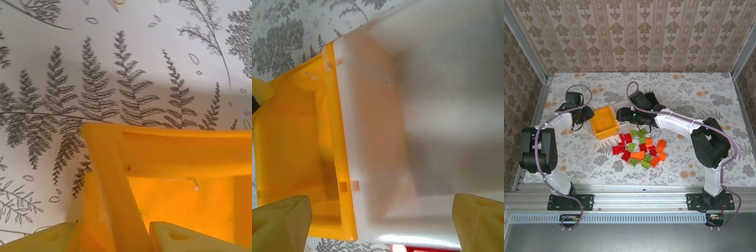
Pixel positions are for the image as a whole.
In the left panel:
How far into the scene is the yellow-orange bin located at (195, 155), counting from the camera?
Options: 0.123 meters | 0.076 meters
Answer: 0.123 meters
Tell me whether the yellow-orange bin located at (195, 155) sits left of the fingers.
Options: Yes | No
Answer: No
